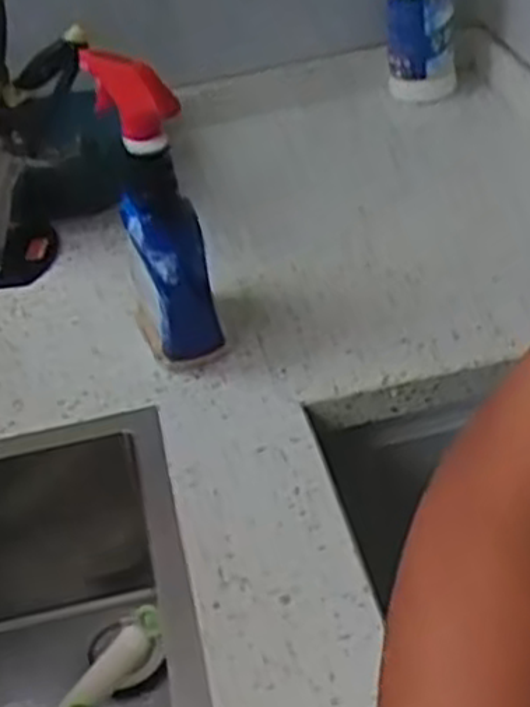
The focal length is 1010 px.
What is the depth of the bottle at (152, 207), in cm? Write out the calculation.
Edge pixels: (122, 55), (193, 364)
Physical size ≈ 26.8 cm
Apparent size = √((193 − 122)² + (364 − 55)²) = 317 px
Depth = focal length × physical size ÷ apparent size = 1010 × 26.8 ÷ 317 = 85.4 cm
